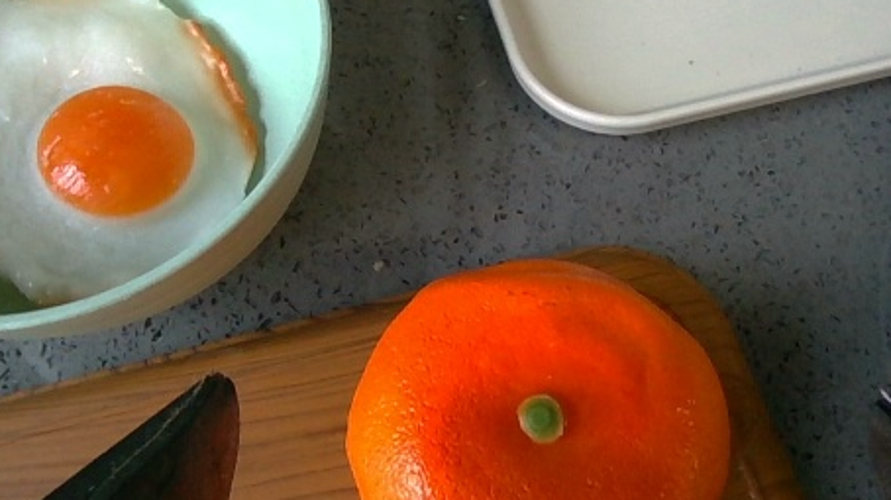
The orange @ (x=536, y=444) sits 13.0 centimeters from the camera.
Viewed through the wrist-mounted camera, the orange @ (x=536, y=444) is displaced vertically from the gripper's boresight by 2.5 centimeters down.
